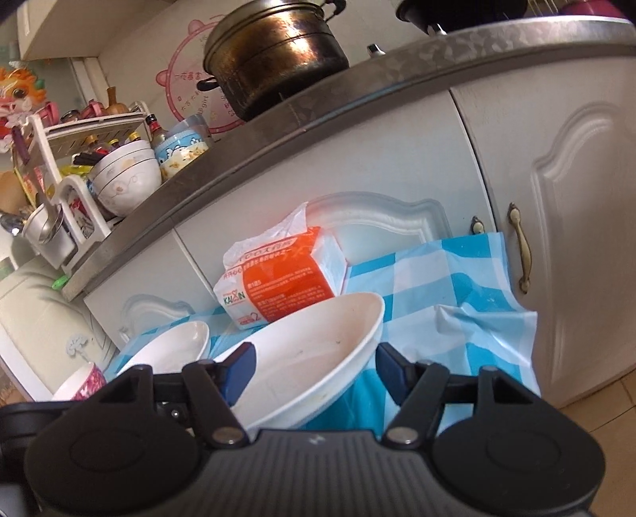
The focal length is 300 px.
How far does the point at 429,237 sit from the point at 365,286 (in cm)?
10.4

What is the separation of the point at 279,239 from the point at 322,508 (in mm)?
282

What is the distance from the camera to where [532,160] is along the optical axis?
0.832 ft

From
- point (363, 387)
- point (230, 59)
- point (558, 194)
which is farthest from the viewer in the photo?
point (230, 59)

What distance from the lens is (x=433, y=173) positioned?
0.955 ft

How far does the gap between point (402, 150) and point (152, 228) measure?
1.132 feet

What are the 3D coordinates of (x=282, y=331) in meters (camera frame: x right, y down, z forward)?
(-0.024, 0.037, 0.210)

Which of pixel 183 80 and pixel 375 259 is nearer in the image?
pixel 375 259

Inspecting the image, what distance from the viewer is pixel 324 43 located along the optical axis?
39.2 centimetres

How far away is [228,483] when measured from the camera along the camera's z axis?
0.041 metres

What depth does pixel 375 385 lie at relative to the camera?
181mm

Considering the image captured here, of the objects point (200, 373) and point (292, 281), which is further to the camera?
point (292, 281)

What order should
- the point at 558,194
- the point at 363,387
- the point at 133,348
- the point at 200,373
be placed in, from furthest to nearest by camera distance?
the point at 133,348 → the point at 558,194 → the point at 363,387 → the point at 200,373

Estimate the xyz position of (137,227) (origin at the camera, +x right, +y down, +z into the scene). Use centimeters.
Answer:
(-26.4, -7.6, 37.6)

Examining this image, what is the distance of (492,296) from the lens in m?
0.208

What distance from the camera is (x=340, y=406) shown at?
0.178m

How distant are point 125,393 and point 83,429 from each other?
2.7 centimetres

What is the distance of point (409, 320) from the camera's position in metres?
0.213

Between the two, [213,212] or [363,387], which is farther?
[213,212]

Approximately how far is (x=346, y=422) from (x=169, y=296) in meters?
0.397

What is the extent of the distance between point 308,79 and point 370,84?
9.35 inches

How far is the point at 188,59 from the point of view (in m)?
0.677

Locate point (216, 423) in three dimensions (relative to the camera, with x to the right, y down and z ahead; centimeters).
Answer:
(-2.3, 3.3, 6.0)
